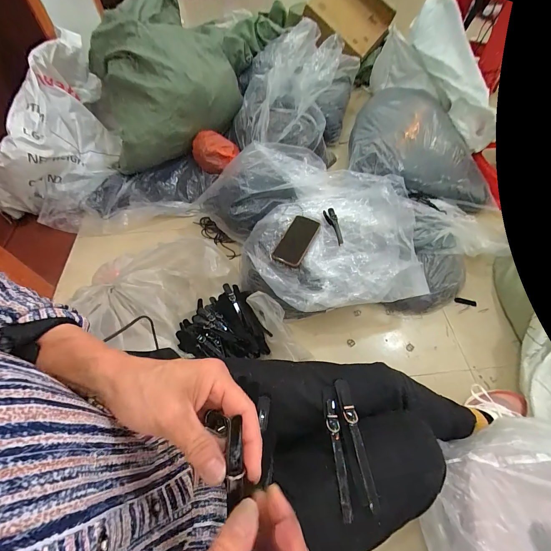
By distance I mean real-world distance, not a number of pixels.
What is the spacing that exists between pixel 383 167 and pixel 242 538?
111.8 cm

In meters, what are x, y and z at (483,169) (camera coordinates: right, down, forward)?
(0.912, -0.461, 1.259)

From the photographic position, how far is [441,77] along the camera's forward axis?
124.3 centimetres

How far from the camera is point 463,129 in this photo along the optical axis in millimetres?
1244

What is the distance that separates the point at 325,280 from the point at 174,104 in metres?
0.72

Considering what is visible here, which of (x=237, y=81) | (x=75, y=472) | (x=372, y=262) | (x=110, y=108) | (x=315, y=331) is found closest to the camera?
(x=75, y=472)

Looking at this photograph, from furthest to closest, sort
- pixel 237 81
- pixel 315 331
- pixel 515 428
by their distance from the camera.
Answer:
pixel 237 81, pixel 315 331, pixel 515 428

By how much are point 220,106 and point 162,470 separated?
3.833 ft

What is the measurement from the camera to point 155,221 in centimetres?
106.0

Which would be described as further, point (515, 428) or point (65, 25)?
point (65, 25)

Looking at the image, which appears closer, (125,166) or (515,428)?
(515,428)

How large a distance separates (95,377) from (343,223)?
2.492 ft

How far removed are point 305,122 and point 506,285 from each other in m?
0.91

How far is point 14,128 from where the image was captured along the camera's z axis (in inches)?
34.07

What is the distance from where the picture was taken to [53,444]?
0.15m

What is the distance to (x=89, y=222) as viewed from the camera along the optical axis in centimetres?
103.1

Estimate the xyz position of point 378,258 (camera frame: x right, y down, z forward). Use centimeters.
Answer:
(26.5, -4.2, 73.2)

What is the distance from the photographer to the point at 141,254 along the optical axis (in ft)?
2.76

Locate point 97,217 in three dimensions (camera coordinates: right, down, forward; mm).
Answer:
(-640, -204, 1040)

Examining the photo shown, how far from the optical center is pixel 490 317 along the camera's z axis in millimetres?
845

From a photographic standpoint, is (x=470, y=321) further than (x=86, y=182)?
No

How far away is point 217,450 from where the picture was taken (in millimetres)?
189

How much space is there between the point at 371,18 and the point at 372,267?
2.19 metres
